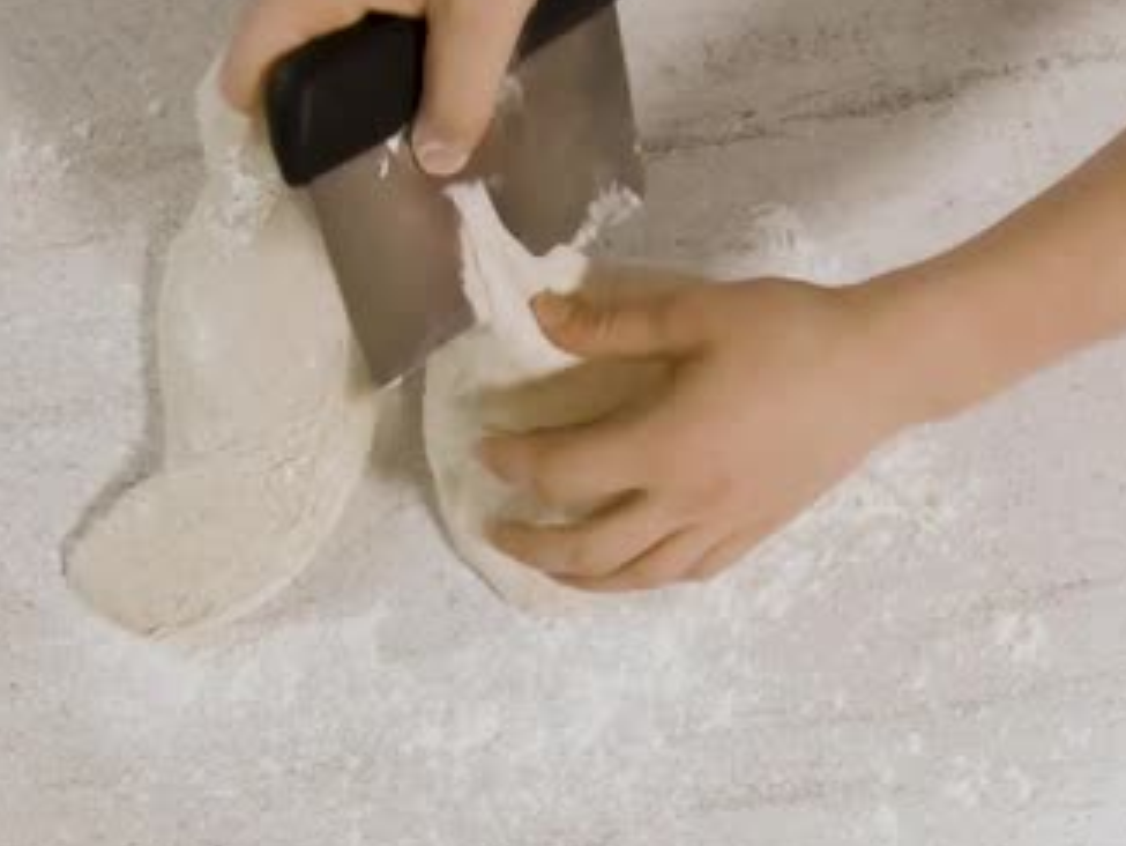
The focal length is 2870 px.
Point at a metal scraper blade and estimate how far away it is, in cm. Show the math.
Location: (517, 175)
Edge pixels: (348, 306), (625, 67)
Size in the image = sqrt((625 - 348)**2 + (306 - 67)**2) = 366 px
Real size ~ 14.3 cm
Depth = focal length * real size / size in the image = 2870 * 14.3 / 366 = 112.1 cm
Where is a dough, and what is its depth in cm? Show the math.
Location: (233, 403)
Edge pixels: (199, 625), (261, 140)
Size in the image = sqrt((261 - 199)**2 + (625 - 140)**2) = 489 px
Real size ~ 20.6 cm
Depth = focal length * real size / size in the image = 2870 * 20.6 / 489 = 120.9 cm
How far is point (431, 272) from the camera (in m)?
1.110
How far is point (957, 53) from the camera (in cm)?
132.6
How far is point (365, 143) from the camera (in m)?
1.031
